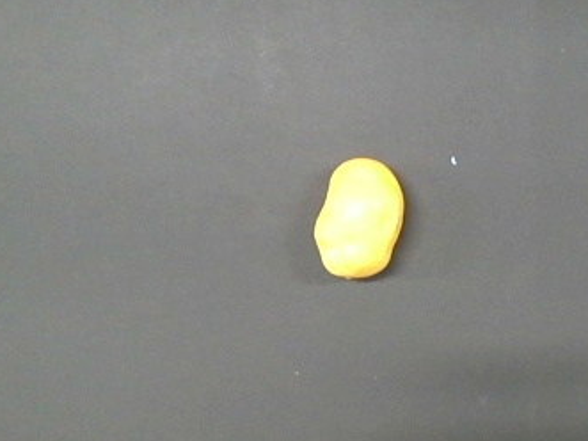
Depth to pixel 244,308, please. approximately 59.2 centimeters
For this image, determine the depth of pixel 4,429. approximately 63.4 centimeters
In this picture, how far from the camera is pixel 429,399? approximately 56.9 centimeters
From where this photo was taken, how far away is pixel 238,6? approximately 57.6 centimeters
What's the camera depth reading for pixel 345,143? approximately 56.9 centimeters
Estimate how far from the lens pixel 517,109 is. approximately 54.4 centimeters
is pixel 288,258 closer than 24 centimeters to the camera no
